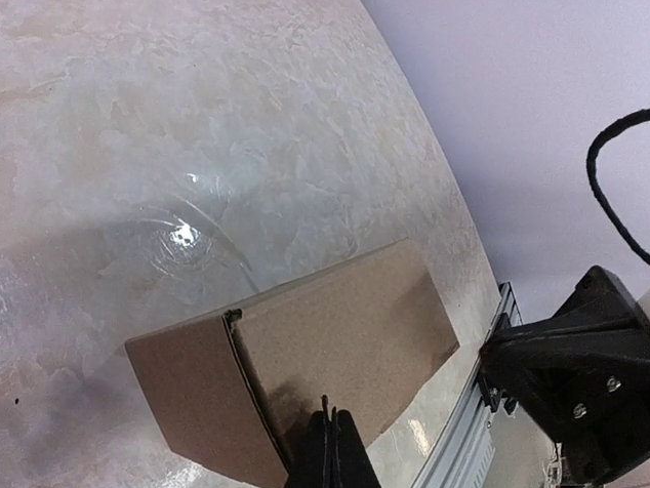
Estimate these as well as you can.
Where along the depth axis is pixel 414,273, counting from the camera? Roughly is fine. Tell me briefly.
Looking through the camera, pixel 414,273 is about 16 cm away.
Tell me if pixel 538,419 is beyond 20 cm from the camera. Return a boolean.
False
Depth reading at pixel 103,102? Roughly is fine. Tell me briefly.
In camera coordinates, pixel 103,102 has a depth of 18 cm.
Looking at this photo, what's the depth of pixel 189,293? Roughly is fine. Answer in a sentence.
The estimated depth of pixel 189,293 from the camera is 19 cm.
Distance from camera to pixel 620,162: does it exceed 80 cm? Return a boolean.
False
